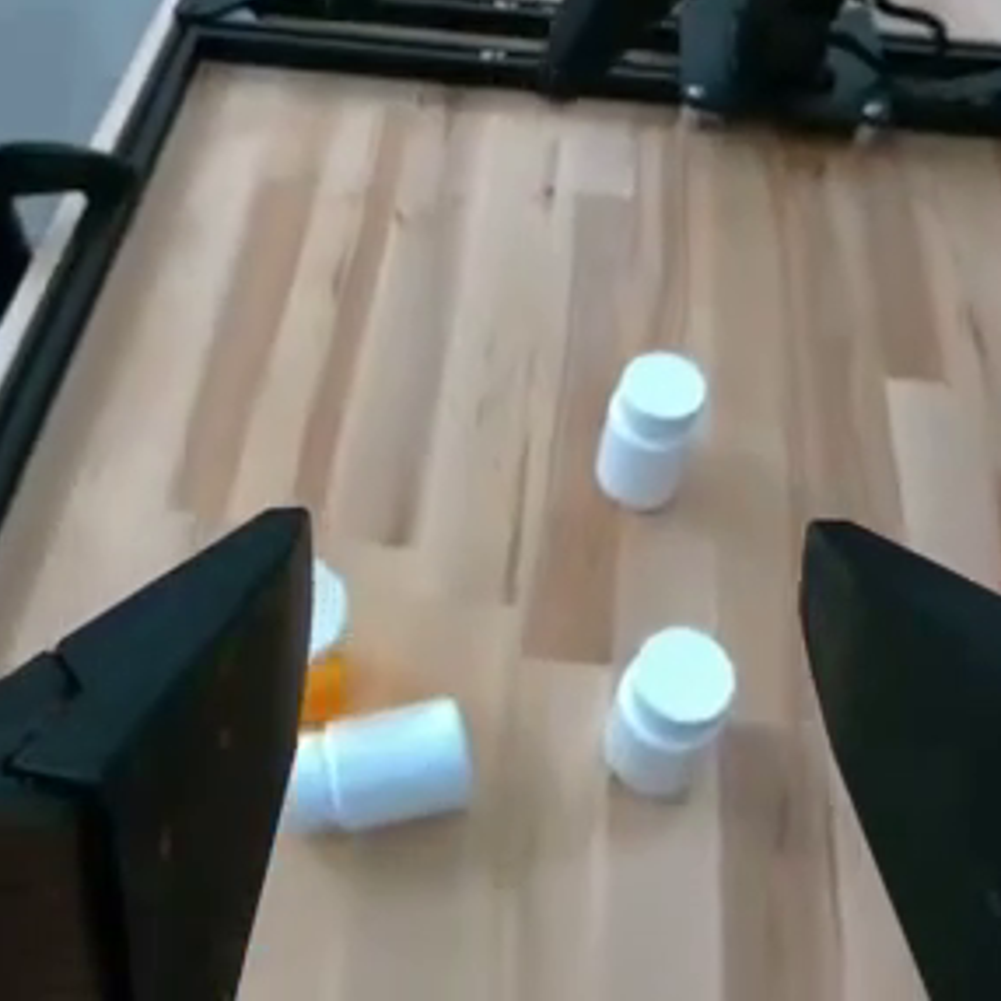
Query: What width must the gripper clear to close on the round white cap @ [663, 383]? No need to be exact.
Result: 0.04 m
